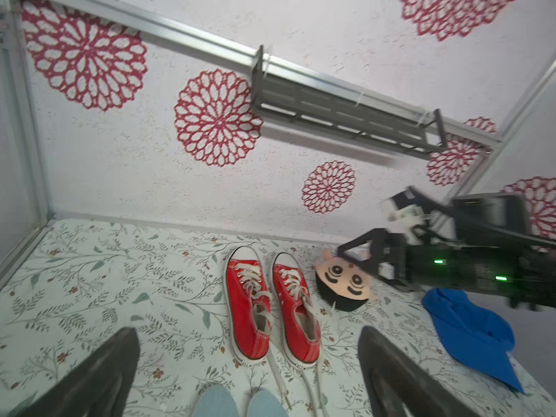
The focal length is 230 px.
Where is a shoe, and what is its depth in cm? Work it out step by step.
Location: (245, 285)
Endpoints: (228, 308), (270, 303)
Size in the image = √((270 - 228)² + (308 - 303)²) = 42 px
Actual size ≈ 8.0 cm
Distance from the camera = focal length × actual size / size in the image = 230 × 8.0 / 42 = 43.8 cm
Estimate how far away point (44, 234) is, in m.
0.483
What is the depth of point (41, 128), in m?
0.477
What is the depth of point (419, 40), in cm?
52.6
